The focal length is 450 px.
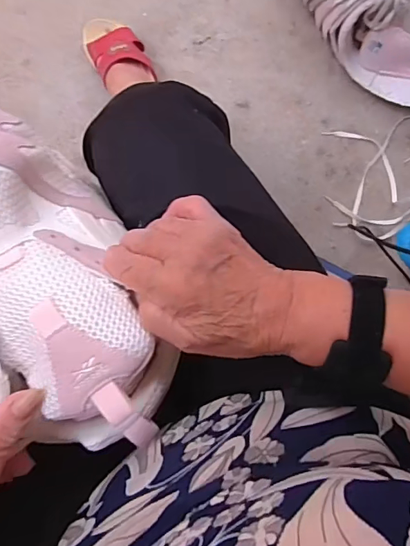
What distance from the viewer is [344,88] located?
2.454 feet

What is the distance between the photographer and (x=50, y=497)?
1.499 feet

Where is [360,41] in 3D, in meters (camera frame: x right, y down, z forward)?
(0.260, -0.386, 0.687)

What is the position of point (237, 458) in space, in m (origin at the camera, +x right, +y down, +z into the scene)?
(0.023, 0.115, 0.299)

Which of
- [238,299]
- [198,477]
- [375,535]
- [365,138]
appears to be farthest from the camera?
[365,138]

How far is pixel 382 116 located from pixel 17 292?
2.238 ft

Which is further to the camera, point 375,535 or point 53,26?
point 53,26

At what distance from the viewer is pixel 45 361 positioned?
283mm

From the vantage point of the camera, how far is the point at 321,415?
0.312 meters

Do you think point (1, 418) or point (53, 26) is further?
point (53, 26)

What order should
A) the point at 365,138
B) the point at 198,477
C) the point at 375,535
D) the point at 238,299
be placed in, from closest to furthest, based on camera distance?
the point at 375,535 → the point at 238,299 → the point at 198,477 → the point at 365,138

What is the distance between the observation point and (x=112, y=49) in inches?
27.69

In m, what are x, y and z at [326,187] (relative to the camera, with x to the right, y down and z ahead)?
(0.213, -0.149, 0.748)

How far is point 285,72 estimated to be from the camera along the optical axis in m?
0.739

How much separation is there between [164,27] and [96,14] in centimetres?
11.9

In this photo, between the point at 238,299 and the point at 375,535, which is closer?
the point at 375,535

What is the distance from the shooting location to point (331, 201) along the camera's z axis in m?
0.745

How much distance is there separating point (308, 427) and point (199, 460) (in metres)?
0.073

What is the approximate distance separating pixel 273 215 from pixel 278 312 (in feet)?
0.449

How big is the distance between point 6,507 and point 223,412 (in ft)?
0.741

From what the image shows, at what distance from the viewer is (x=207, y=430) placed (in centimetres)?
32.8

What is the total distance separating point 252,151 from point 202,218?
20.26 inches

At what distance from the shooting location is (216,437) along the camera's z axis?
1.037 feet
